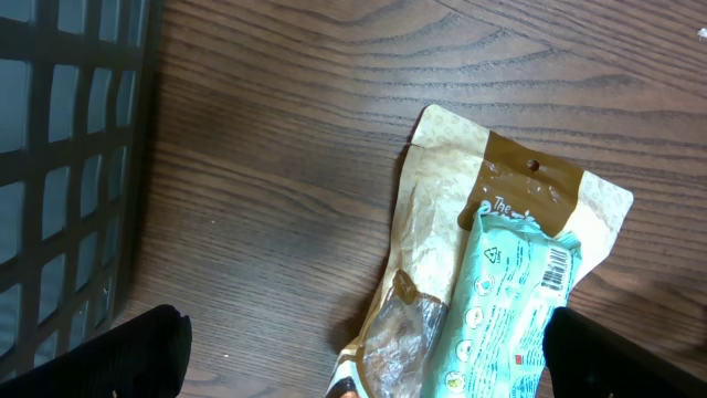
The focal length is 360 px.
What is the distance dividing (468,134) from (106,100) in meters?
0.188

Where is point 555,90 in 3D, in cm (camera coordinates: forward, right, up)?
(21.8, 12.2, 6.7)

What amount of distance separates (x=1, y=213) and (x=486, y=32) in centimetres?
23.2

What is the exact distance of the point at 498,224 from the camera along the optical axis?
206 millimetres

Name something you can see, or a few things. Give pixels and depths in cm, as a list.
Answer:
- pouch [443,221]: 21.1 cm

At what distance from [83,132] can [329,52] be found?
13.0 centimetres

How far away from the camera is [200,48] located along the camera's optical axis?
20.7cm

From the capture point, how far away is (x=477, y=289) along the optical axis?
0.654 feet

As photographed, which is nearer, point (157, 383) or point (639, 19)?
point (157, 383)

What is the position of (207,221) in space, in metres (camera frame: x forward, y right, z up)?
(0.236, -0.098, -0.014)

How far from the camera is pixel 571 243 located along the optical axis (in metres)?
0.227

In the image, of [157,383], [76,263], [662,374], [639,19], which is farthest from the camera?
[639,19]

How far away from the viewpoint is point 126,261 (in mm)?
231

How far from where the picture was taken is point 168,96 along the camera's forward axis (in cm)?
21.4

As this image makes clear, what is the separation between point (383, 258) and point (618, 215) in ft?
0.523

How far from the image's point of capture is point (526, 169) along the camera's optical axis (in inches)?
8.74

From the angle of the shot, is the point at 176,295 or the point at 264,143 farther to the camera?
the point at 176,295

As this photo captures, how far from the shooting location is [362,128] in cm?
22.2
